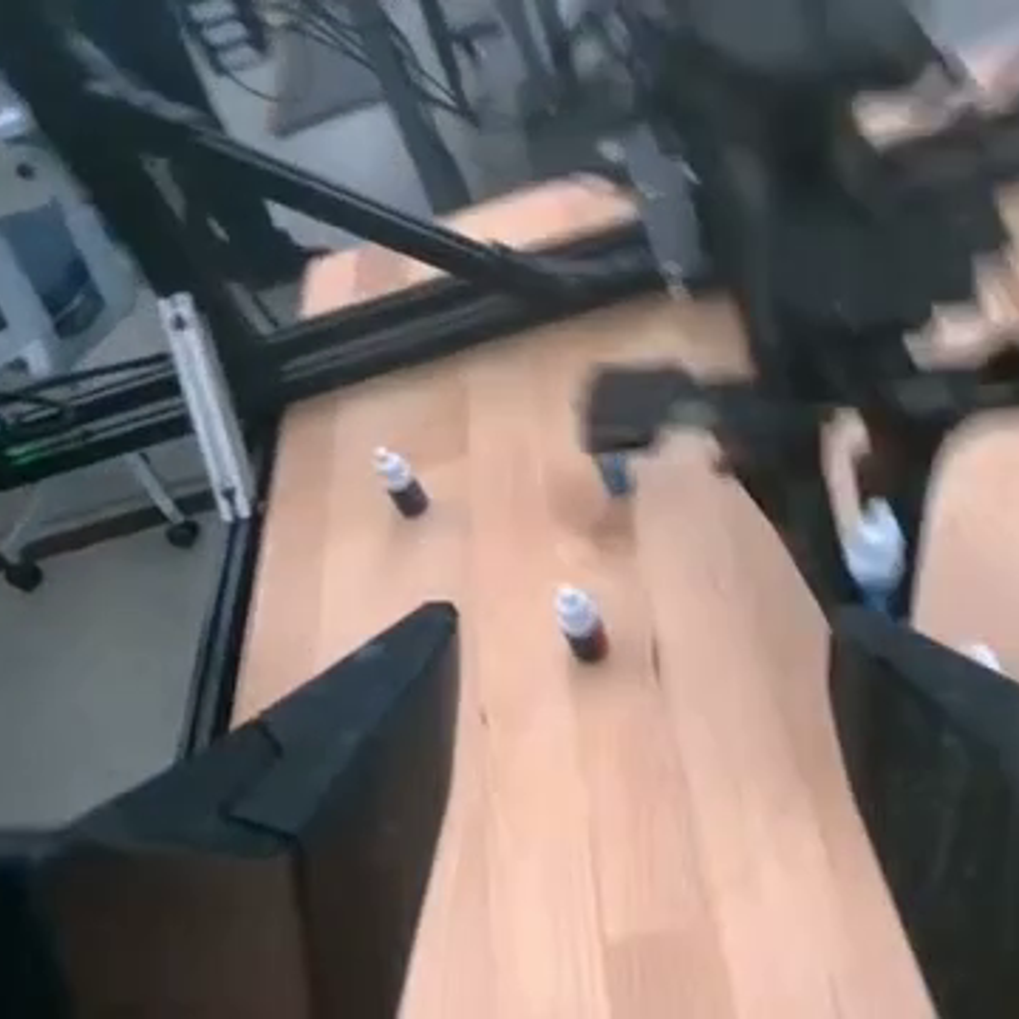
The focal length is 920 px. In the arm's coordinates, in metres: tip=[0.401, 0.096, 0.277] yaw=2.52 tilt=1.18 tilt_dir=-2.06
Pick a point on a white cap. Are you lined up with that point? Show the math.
White cap: pixel (873, 539)
Where the gripper would land if lowered straight down: below the image
Offset right in the image ≈ 0.047 m
Offset up in the image ≈ 0.153 m
Image right, in the arm's axes = (cos(yaw), sin(yaw)) = (cos(2.52), sin(2.52)) = (-0.813, 0.582)
Image up, in the arm's axes = (-sin(yaw), cos(yaw)) = (-0.582, -0.813)
Move = offset right · image right + offset up · image up = 0.047 · (-0.813, 0.582) + 0.153 · (-0.582, -0.813) = (-0.127, -0.097) m
Target = tip + move = (0.401, 0.096) + (-0.127, -0.097) = (0.274, -0.001) m
Distance to move = √((-0.127)² + (-0.097)²) = 0.160 m
Lined up (within 0.02 m)? 0.160 ≥ 0.02, so no
